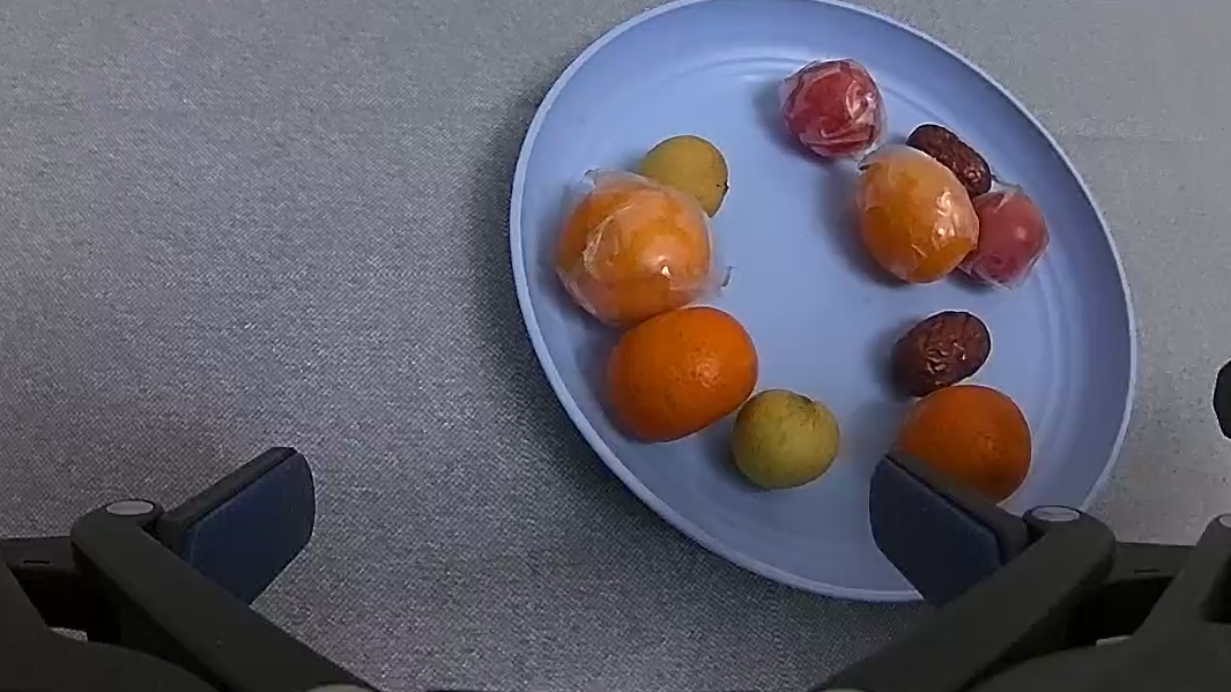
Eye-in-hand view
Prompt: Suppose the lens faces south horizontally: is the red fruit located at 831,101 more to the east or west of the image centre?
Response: west

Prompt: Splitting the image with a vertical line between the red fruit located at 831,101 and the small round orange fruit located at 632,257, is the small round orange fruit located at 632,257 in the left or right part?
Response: left

